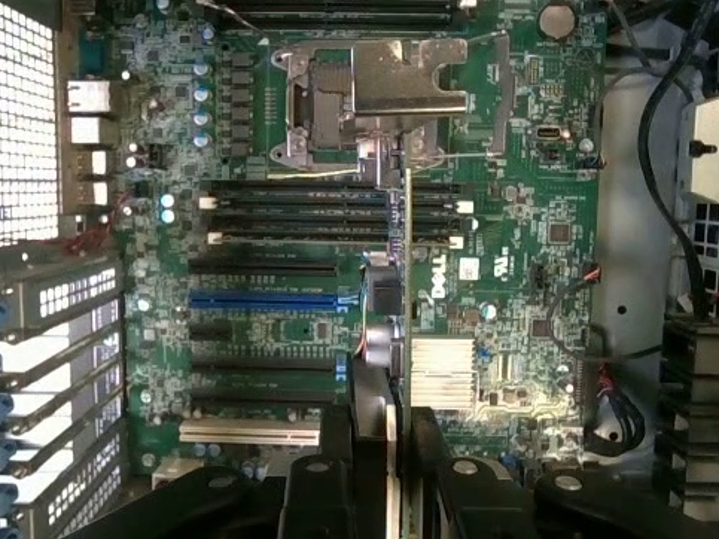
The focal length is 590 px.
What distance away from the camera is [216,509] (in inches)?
3.69

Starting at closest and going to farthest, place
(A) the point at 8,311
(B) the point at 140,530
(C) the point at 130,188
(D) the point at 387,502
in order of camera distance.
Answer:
(B) the point at 140,530, (D) the point at 387,502, (A) the point at 8,311, (C) the point at 130,188

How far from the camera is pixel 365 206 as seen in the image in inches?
13.51

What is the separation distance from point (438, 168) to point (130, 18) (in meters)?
0.20

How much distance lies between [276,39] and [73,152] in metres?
0.13

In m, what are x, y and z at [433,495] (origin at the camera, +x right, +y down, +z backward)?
(0.014, 0.042, -0.111)

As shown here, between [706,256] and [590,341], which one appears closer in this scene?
[706,256]

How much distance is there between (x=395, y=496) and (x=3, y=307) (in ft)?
0.64

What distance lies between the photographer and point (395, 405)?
141 millimetres

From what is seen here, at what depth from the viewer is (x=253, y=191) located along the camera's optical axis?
344 millimetres

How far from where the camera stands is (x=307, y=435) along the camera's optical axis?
35.4cm

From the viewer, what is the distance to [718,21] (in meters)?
0.31

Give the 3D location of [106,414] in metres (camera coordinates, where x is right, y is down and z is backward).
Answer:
(-0.148, 0.085, -0.338)

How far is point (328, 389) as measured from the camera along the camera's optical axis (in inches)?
14.22

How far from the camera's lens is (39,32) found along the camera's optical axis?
28.3cm

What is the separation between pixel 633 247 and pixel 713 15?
13.4 cm

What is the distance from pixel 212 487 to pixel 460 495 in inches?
1.65

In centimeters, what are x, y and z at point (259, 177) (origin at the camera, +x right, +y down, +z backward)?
(-5.9, -5.4, -34.5)

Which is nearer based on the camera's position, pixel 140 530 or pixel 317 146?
pixel 140 530

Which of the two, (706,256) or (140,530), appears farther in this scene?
(706,256)

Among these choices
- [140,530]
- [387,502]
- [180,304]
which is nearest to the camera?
[140,530]

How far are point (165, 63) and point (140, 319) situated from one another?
15.6cm

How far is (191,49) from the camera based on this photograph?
0.33 meters
